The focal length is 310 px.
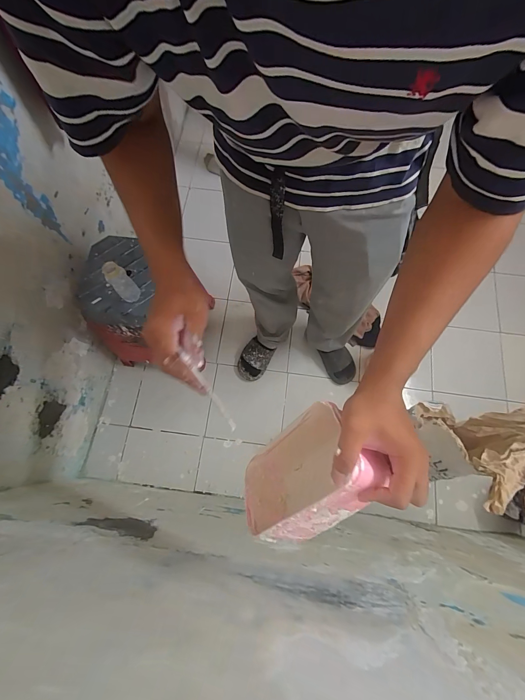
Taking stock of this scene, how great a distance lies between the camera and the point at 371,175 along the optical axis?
501mm

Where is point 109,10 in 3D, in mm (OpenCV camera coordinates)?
(-102, -226, 205)

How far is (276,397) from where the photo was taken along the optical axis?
126.3 centimetres

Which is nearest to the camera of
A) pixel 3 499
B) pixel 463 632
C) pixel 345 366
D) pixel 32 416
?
pixel 463 632

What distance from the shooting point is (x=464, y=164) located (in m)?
0.287

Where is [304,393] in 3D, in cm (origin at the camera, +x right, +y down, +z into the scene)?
(17.1, 17.8, 127.1)

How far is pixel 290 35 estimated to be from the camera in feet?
0.674

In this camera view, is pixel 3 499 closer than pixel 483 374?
Yes

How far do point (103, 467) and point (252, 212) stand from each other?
106.7 cm

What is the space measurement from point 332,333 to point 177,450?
2.406ft

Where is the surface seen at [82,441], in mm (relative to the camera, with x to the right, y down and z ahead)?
(-658, 334, 1128)

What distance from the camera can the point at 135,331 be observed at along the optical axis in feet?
3.141

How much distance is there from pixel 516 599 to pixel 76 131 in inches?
35.69

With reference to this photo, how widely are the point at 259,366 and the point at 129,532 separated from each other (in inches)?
29.92

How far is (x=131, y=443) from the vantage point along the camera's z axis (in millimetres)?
1189

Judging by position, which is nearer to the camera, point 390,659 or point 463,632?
point 390,659

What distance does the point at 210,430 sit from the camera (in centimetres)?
121.6

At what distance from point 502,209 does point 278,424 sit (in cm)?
104.3

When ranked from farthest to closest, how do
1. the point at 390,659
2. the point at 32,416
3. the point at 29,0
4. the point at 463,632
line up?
1. the point at 32,416
2. the point at 463,632
3. the point at 390,659
4. the point at 29,0

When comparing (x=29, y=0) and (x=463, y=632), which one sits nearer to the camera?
(x=29, y=0)

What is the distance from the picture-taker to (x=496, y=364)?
4.279 feet

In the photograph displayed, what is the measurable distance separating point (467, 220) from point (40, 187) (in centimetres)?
99.8

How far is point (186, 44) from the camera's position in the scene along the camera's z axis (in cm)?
23.9
